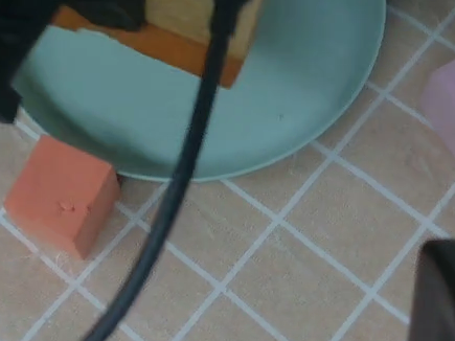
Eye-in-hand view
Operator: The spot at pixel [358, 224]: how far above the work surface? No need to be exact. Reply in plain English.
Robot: It's 0 inches up.
